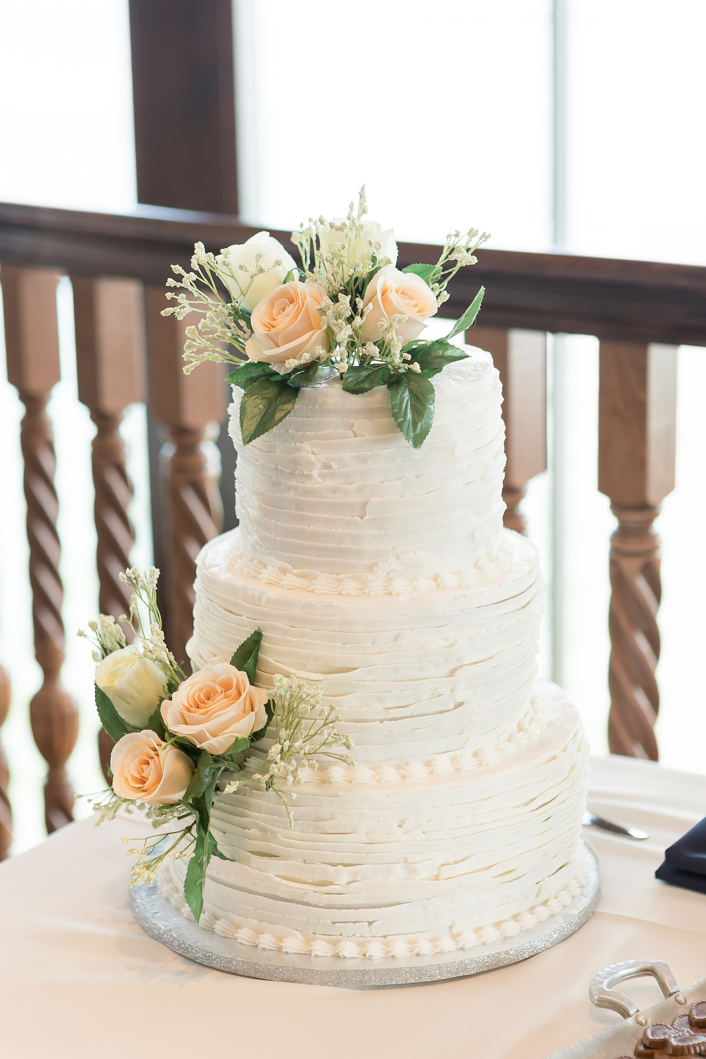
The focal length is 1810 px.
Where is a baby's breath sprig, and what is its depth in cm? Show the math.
Pixel: (297, 739)
Opposite edges: (289, 825), (319, 684)
Apparent span = √((319 − 289)² + (825 − 684)²) = 144 px
True span ≈ 9.5 cm
Depth = focal length × true span / apparent span = 1810 × 9.5 / 144 = 119.4 cm
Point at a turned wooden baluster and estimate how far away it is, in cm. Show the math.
Pixel: (109, 403)
Opposite edges: (105, 772), (109, 280)
Apparent span = √((109 − 105)² + (772 − 280)²) = 492 px
True span ≈ 53.0 cm
Depth = focal length × true span / apparent span = 1810 × 53.0 / 492 = 195.0 cm
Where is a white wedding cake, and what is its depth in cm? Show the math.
Pixel: (396, 682)
Opposite edges: (375, 390), (409, 953)
Apparent span = √((409 − 375)² + (953 − 390)²) = 564 px
True span ≈ 38.4 cm
Depth = focal length × true span / apparent span = 1810 × 38.4 / 564 = 123.2 cm
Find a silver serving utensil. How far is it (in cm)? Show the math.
Pixel: (613, 827)
Opposite edges: (583, 818), (648, 838)
Apparent span = √((648 − 583)² + (838 − 818)²) = 68 px
True span ≈ 5.2 cm
Depth = focal length × true span / apparent span = 1810 × 5.2 / 68 = 138.4 cm
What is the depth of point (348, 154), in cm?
251.4
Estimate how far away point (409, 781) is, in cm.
122.0
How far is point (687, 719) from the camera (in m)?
2.617
